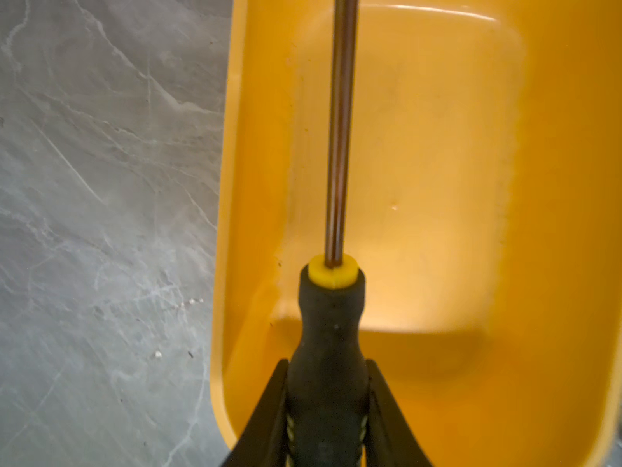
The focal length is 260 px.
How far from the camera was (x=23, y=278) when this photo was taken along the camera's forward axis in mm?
185

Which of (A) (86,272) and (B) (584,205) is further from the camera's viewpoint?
(A) (86,272)

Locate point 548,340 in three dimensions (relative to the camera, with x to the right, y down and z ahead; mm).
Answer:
(122, 51, 129)

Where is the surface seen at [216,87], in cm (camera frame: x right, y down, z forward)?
(-5.9, -8.6, 16.4)

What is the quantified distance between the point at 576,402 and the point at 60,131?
0.316 metres

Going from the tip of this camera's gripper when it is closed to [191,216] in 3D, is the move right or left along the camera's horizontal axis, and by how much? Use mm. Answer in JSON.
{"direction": "left", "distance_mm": 81}

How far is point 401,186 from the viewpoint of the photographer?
16.1cm

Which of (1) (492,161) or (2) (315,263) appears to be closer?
(2) (315,263)

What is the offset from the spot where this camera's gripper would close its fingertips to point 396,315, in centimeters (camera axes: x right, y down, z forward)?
(5.2, 0.2, 7.2)

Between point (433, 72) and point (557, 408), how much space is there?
178 mm

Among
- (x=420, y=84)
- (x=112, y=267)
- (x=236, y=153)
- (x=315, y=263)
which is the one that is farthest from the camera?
(x=112, y=267)

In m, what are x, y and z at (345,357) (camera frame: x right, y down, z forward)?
(0.009, 0.028, 0.063)

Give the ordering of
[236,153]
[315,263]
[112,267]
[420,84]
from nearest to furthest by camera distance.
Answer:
[315,263], [236,153], [420,84], [112,267]

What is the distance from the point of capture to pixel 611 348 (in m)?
0.103

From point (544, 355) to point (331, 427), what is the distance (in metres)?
0.137

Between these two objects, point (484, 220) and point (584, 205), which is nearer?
point (584, 205)

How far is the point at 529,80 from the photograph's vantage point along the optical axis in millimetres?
145

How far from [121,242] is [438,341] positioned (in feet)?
0.711

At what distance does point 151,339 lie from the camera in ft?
0.599

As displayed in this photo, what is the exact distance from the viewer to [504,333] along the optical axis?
156mm

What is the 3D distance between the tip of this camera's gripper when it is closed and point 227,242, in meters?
0.060

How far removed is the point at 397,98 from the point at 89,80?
0.195m

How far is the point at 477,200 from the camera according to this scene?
0.158m

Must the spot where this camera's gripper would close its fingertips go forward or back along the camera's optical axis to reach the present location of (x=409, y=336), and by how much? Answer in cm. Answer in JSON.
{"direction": "forward", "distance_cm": 7.3}

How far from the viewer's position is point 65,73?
6.69 inches

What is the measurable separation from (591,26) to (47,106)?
308mm

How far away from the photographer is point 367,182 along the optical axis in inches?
6.40
